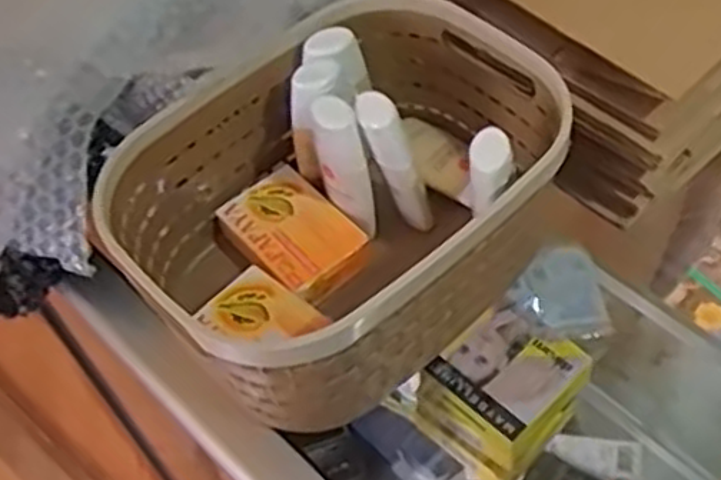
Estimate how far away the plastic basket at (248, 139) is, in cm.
45.2
